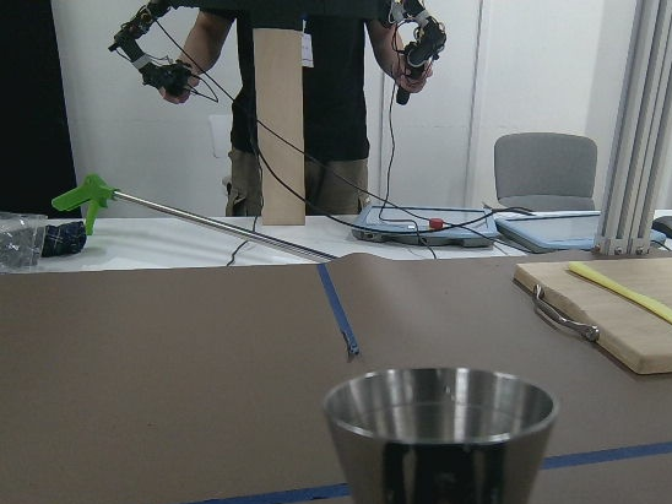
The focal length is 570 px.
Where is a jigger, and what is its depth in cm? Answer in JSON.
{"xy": [439, 472], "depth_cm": 16.5}
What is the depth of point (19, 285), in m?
0.583
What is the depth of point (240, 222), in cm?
127.8
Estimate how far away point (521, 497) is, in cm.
18.0
